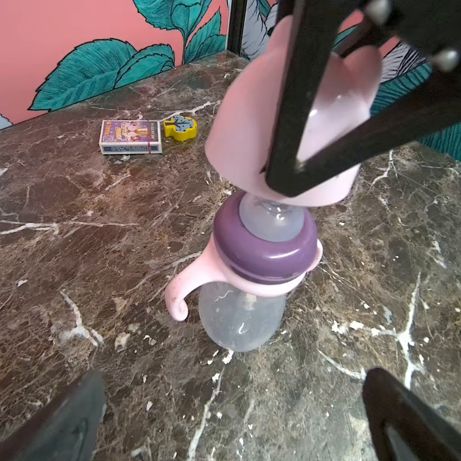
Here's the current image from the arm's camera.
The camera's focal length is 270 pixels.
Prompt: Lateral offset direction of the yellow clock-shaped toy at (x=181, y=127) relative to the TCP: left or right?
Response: That's left.

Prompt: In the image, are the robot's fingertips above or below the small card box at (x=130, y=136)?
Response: The robot's fingertips appear below the small card box at (x=130, y=136) in the image.

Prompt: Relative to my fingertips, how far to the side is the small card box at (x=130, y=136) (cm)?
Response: For the small card box at (x=130, y=136): 15.0 centimetres to the left.

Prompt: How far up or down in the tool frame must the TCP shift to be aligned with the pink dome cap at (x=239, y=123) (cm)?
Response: The TCP, moving up or down in the end effector's frame to center on the pink dome cap at (x=239, y=123), needs to go 7.5 centimetres up.

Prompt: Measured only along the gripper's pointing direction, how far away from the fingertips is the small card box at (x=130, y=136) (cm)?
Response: The small card box at (x=130, y=136) is 35.9 centimetres ahead.

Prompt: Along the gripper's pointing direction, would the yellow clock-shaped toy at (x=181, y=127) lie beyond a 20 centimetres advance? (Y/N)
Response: Y.

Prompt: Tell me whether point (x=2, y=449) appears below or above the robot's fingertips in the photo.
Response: Point (x=2, y=449) appears below the robot's fingertips in the photo.

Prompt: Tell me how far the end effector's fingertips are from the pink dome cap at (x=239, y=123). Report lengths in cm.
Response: roughly 9.4 centimetres

